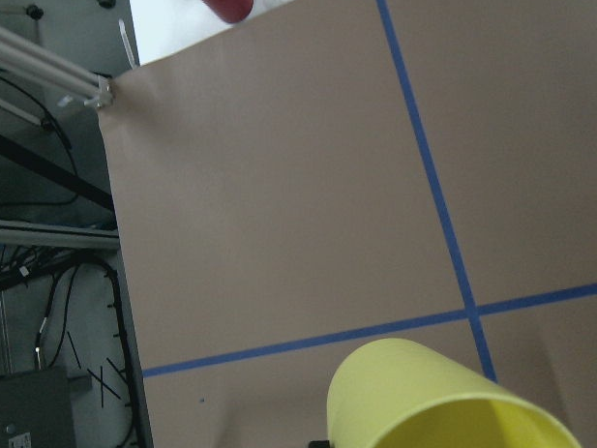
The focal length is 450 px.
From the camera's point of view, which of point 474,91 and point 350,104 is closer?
point 474,91

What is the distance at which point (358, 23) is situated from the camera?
0.504m

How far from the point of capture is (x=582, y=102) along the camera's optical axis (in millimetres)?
418

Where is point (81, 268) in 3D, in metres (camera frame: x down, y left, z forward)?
(0.152, 0.740, 1.543)

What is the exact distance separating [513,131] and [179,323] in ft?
1.403

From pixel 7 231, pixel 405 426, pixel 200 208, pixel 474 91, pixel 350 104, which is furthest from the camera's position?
pixel 7 231

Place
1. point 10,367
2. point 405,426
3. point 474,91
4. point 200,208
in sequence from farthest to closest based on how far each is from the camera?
point 10,367, point 200,208, point 474,91, point 405,426

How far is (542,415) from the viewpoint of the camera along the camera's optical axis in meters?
0.156

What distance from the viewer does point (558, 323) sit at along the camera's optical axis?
40.9cm

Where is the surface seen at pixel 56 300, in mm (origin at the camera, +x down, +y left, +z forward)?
(266, 842, 1572)

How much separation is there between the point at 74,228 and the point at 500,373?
1225mm

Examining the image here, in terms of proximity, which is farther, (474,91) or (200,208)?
(200,208)

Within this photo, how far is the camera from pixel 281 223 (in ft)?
1.688

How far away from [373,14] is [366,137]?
13.9 cm

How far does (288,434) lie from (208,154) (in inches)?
13.29

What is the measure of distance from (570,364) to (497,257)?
4.43 inches

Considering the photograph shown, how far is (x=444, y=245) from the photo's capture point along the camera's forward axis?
45.0 cm

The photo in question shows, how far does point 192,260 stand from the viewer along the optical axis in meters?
0.550

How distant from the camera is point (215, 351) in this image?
529mm

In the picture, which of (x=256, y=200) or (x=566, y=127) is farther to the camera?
(x=256, y=200)

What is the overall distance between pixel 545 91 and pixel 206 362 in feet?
1.520

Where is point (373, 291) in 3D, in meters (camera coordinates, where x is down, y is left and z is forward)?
(0.071, -0.078, 0.471)

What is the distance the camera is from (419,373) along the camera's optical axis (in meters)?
0.154
